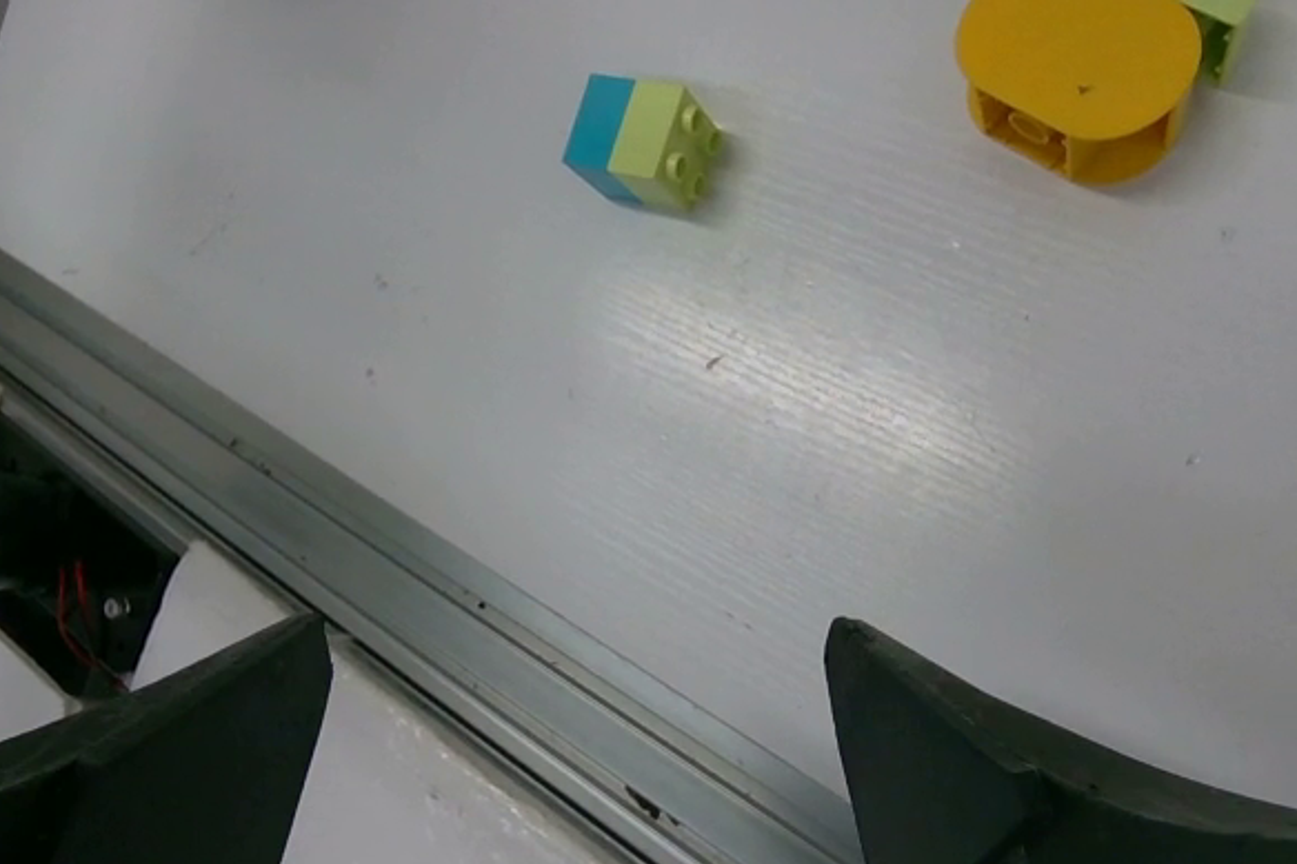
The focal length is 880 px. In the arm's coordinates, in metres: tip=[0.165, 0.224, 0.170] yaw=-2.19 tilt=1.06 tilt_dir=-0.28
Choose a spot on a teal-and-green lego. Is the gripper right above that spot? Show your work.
Teal-and-green lego: pixel (645, 143)
Where the gripper would land: (828, 626)
Gap right in the picture ≈ -0.049 m
Gap up in the picture ≈ 0.159 m
Picture right, in the arm's axes = (cos(yaw), sin(yaw)) = (cos(-2.19), sin(-2.19)) = (-0.580, -0.814)
Picture up, in the arm's axes = (-sin(yaw), cos(yaw)) = (0.814, -0.580)
Move = gap right · picture right + gap up · picture up = -0.049 · (-0.580, -0.814) + 0.159 · (0.814, -0.580) = (0.158, -0.052) m
Goal = tip + move = (0.165, 0.224) + (0.158, -0.052) = (0.323, 0.172) m
Length of the move = √(0.158² + (-0.052)²) = 0.166 m
Lined up (within 0.02 m)? 0.166 ≥ 0.02, so no
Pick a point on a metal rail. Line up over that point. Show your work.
Metal rail: pixel (734, 827)
Where the gripper would land: (828, 626)
Gap right in the picture ≈ -0.035 m
Gap up in the picture ≈ -0.068 m
Picture right, in the arm's axes = (cos(yaw), sin(yaw)) = (cos(-2.19), sin(-2.19)) = (-0.580, -0.814)
Picture up, in the arm's axes = (-sin(yaw), cos(yaw)) = (0.814, -0.580)
Move = gap right · picture right + gap up · picture up = -0.035 · (-0.580, -0.814) + (-0.068) · (0.814, -0.580) = (-0.035, 0.068) m
Goal = tip + move = (0.165, 0.224) + (-0.035, 0.068) = (0.130, 0.292) m
Length of the move = √((-0.035)² + 0.068²) = 0.076 m
Lined up before the move (within 0.02 m)? 0.076 ≥ 0.02, so no
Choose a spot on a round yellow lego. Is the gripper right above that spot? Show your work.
Round yellow lego: pixel (1080, 83)
Where the gripper would land: (828, 626)
Gap right in the picture ≈ 0.079 m
Gap up in the picture ≈ 0.144 m
Picture right, in the arm's axes = (cos(yaw), sin(yaw)) = (cos(-2.19), sin(-2.19)) = (-0.580, -0.814)
Picture up, in the arm's axes = (-sin(yaw), cos(yaw)) = (0.814, -0.580)
Move = gap right · picture right + gap up · picture up = 0.079 · (-0.580, -0.814) + 0.144 · (0.814, -0.580) = (0.071, -0.148) m
Goal = tip + move = (0.165, 0.224) + (0.071, -0.148) = (0.236, 0.076) m
Length of the move = √(0.071² + (-0.148)²) = 0.164 m
Lined up (within 0.02 m)? 0.164 ≥ 0.02, so no
